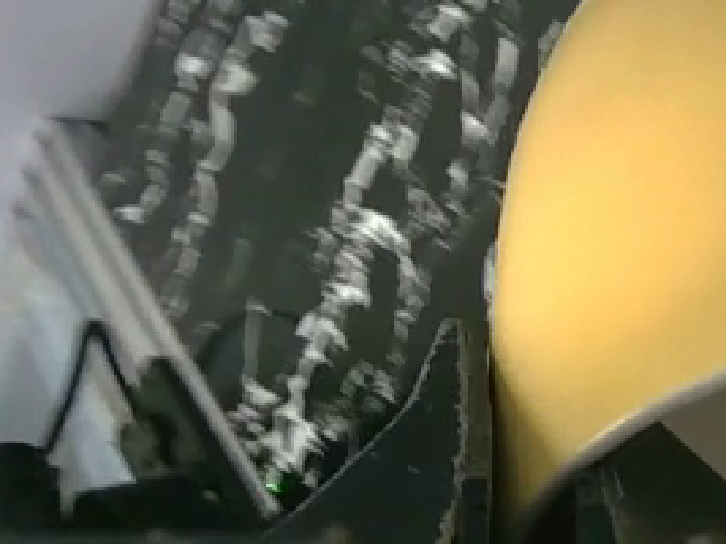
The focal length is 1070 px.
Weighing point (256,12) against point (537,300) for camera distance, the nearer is point (537,300).
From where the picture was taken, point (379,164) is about 47.5 cm away.
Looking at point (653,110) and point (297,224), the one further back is point (297,224).
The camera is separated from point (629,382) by 9.1 cm.
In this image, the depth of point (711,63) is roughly 11.3 cm.
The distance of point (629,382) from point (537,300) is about 2.0 cm.
